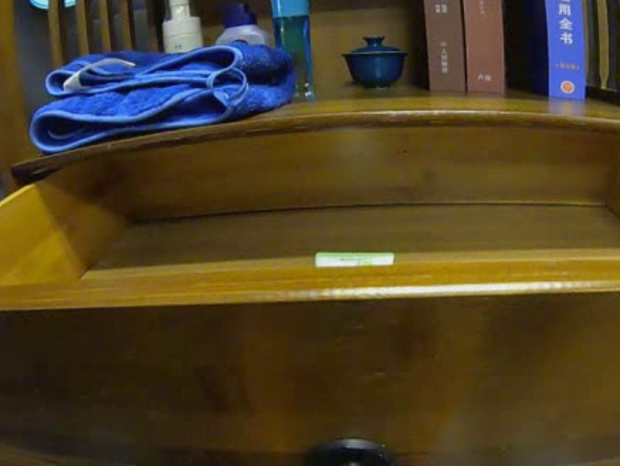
From the look of it, the folded blue towel located at x=156, y=91 is 0.293 metres from the camera.
From the look of it, the pump bottle located at x=180, y=17 is 0.462 metres from the camera.
From the look of it, the teal bottle located at x=291, y=34 is 0.463 metres from the camera.
From the look of it, the lidded blue cup located at x=373, y=63 is 0.473 metres from the camera.
